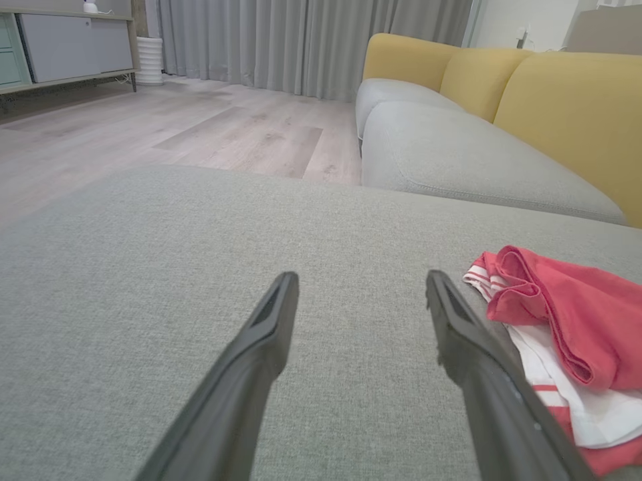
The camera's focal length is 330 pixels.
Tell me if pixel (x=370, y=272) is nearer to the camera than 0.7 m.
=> Yes
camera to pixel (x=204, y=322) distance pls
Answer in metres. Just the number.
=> 0.23
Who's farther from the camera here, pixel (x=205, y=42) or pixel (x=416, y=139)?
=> pixel (x=205, y=42)
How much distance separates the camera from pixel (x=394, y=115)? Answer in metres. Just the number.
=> 1.20
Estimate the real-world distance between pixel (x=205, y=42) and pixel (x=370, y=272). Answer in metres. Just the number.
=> 3.97
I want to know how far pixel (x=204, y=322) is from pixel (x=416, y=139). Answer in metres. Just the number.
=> 0.78
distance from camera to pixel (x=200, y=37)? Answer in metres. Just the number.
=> 3.45
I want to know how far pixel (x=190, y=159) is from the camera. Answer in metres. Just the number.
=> 1.55
